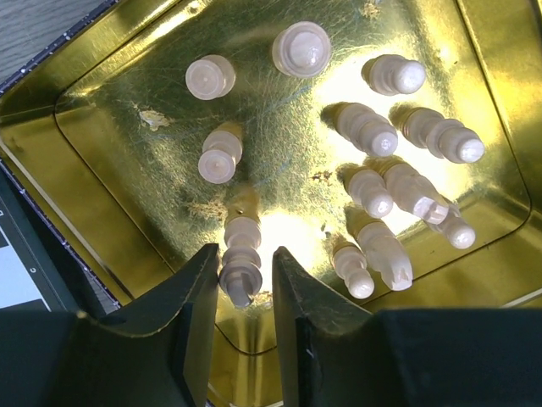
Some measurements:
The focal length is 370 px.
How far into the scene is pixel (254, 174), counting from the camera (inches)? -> ~6.7 in
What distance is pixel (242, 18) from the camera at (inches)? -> ~5.8 in
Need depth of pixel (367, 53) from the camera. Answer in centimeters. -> ~15.4 cm
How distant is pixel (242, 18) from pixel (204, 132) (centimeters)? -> ~4.9 cm
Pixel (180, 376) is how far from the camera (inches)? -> ~2.6 in
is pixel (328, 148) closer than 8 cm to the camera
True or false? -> false
